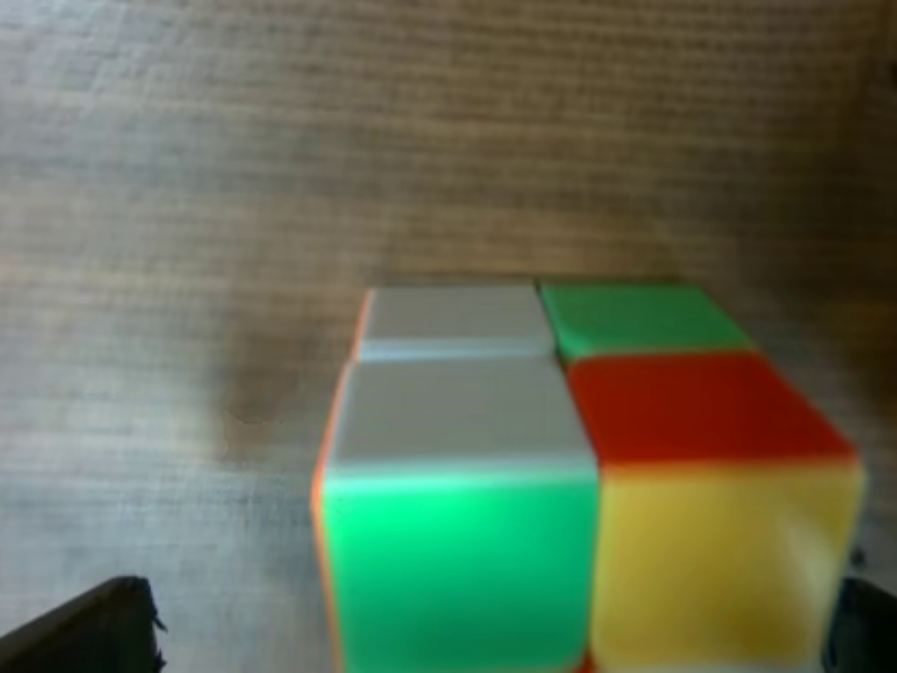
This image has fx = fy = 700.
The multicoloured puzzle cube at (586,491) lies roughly 0.044 m from the fingertips.
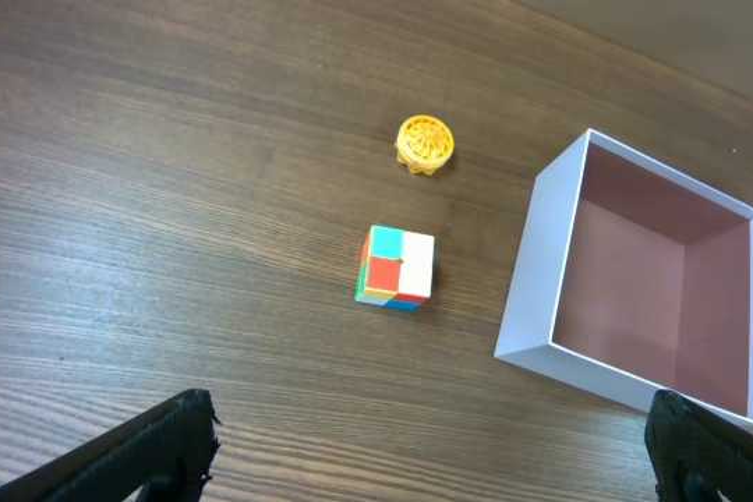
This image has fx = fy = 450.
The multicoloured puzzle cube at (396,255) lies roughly 0.246 m from the fingertips.
